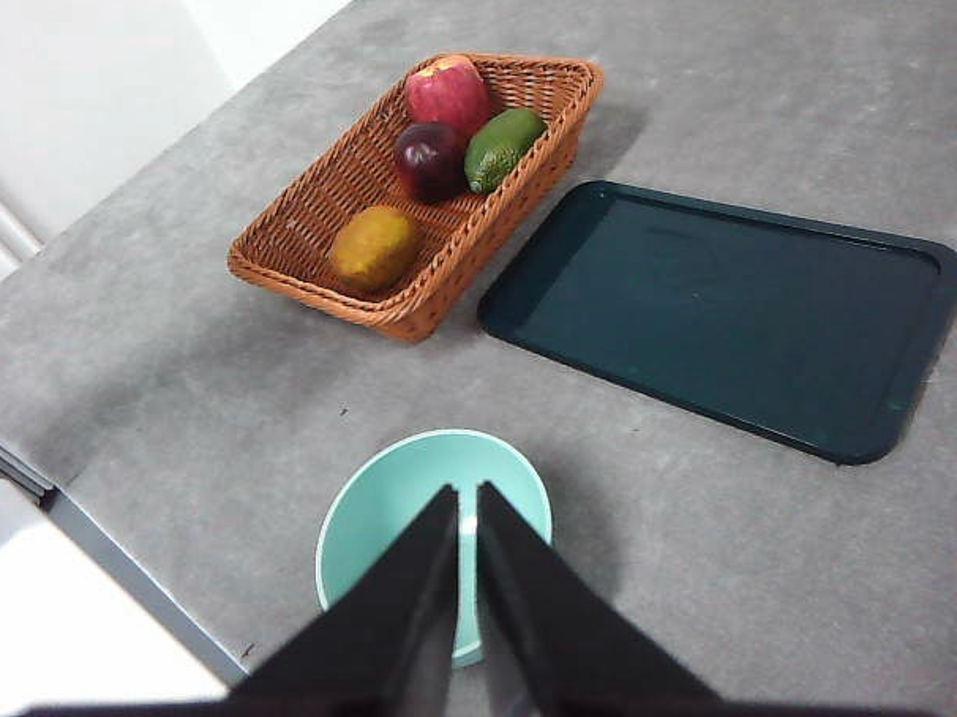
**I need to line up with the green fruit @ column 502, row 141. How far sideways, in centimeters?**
right: 2.9 cm

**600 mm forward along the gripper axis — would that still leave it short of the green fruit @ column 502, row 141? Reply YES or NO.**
NO

